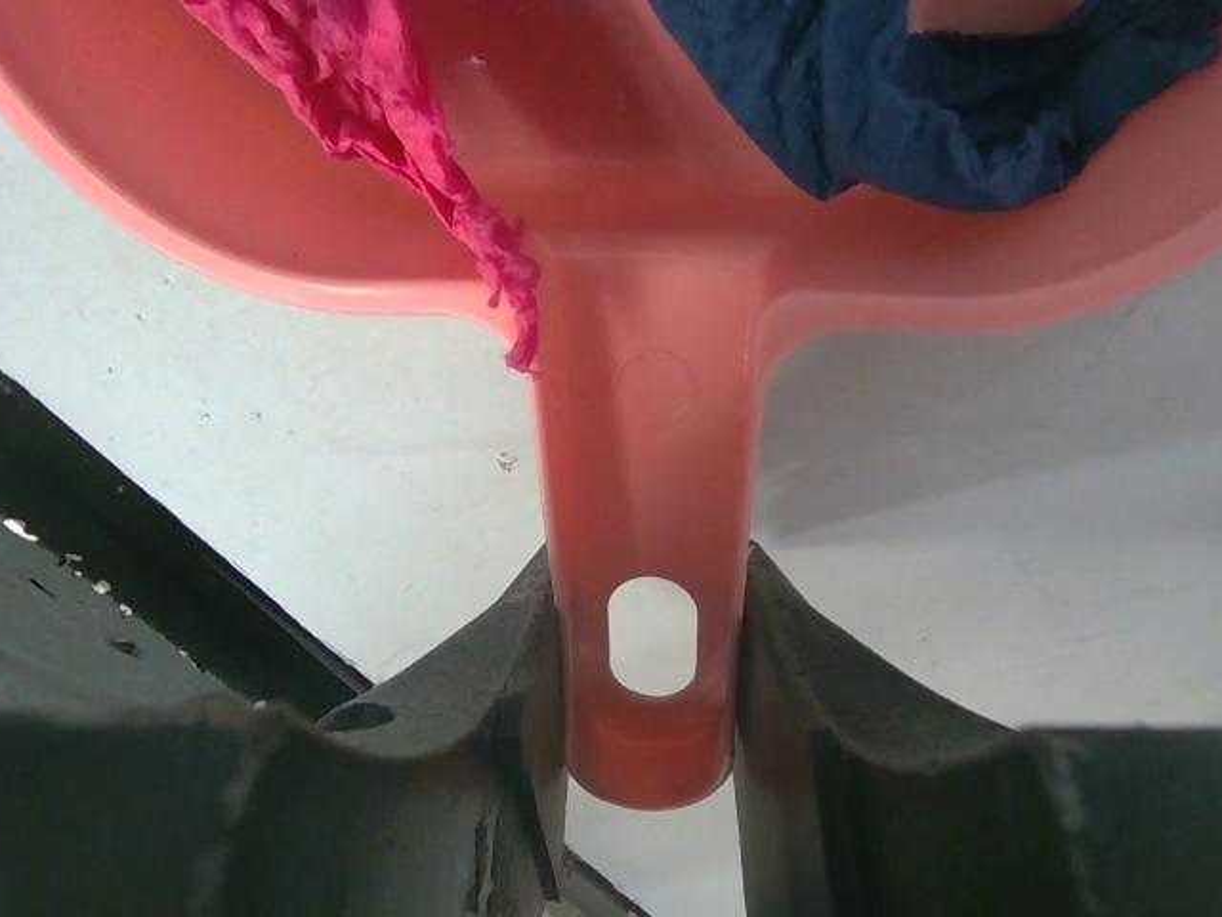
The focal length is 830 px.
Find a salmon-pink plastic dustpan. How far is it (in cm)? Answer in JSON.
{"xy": [709, 268], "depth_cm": 9.2}
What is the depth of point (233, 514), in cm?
16.3
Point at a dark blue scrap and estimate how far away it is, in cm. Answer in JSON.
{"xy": [951, 119], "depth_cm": 9.0}
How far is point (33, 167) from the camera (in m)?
0.12
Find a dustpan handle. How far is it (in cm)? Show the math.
Location: (648, 392)
Edges: (546, 522), (747, 525)
Size in the image = sqrt((747 - 546)^2 + (525 - 522)^2) = 201 px
Actual size ≈ 2.6 cm
Depth = focal length * actual size / size in the image = 830 * 2.6 / 201 = 10.7 cm
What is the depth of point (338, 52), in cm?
8.0
